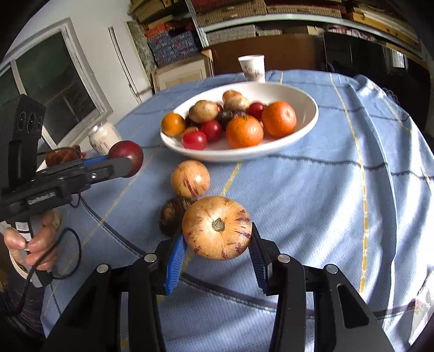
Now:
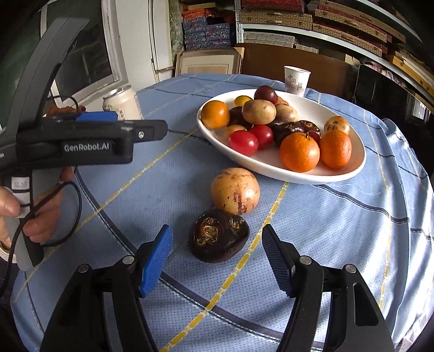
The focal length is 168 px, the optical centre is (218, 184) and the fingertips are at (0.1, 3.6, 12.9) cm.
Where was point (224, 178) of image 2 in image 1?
[175, 171]
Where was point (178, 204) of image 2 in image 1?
[154, 201]
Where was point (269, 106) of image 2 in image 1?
[207, 104]
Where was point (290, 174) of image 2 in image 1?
[235, 153]
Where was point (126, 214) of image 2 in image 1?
[120, 218]
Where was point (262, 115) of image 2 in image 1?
[204, 113]
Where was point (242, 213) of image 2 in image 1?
[196, 195]
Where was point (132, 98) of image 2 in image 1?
[110, 130]
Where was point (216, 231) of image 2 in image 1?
[173, 211]
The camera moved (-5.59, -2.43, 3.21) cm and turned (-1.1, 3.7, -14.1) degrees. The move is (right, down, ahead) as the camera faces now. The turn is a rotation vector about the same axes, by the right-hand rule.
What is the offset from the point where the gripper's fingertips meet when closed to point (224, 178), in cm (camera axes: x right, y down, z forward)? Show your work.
Same point in image 1: (175, 171)
Lens distortion: small
Without the rotation = (175, 171) rotated by (1.1, -3.7, 14.1) degrees = (168, 156)
Disparity in x = 168 - 224 = -56 px
Pixels from centre = 168 - 218 = -50 px
Depth = (focal length * move right - pixels from centre * move ahead) / disparity = (168 * (-5.59) - (-50) * 3.21) / (-56) = (-939.12 - (-160.5)) / (-56) = -778.62 / (-56) = 13.9 cm
Right of the camera = (x - centre x) * depth / focal length = (224 - 218) * 13.9 / 168 = 0.5 cm
Down from the camera = (y - centre y) * depth / focal length = (178 - 184) * 13.9 / 168 = -0.5 cm
Offset = (right, down, depth) - fingertips = (0.5, -0.5, 13.9) - (0.1, 3.6, 12.9) = (0.4, -4.1, 1.0) cm
Between the fingers? no
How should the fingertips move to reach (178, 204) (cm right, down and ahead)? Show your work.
Same point in image 1: (154, 201)
Lens distortion: too large to triangulate
Depth by eye ≈ 16.3 cm
Right of the camera = (x - centre x) * depth / focal length = (178 - 218) * 16.3 / 168 = -3.9 cm
Down from the camera = (y - centre y) * depth / focal length = (204 - 184) * 16.3 / 168 = 1.9 cm
Offset = (right, down, depth) - fingertips = (-3.9, 1.9, 16.3) - (0.1, 3.6, 12.9) = (-4.0, -1.7, 3.4) cm
Between the fingers? no
